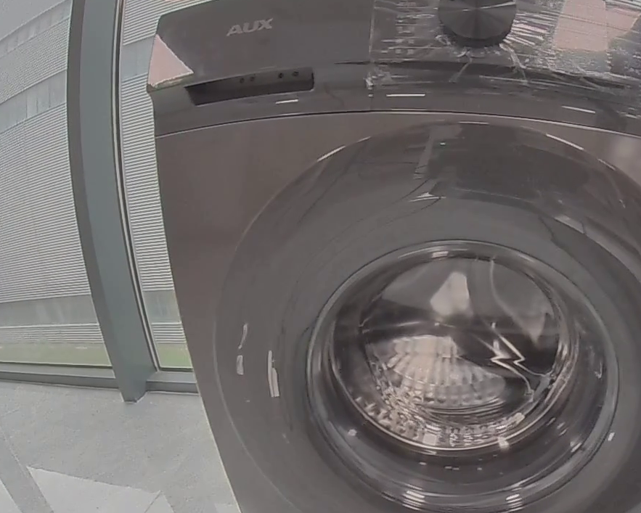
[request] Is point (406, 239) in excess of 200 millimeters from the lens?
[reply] yes
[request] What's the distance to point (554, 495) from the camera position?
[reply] 27.8 centimeters
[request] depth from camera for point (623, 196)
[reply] 21.1 centimeters
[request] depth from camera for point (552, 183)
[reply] 23.6 centimeters
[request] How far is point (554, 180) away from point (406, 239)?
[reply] 11.9 centimeters
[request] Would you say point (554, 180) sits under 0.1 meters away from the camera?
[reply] no
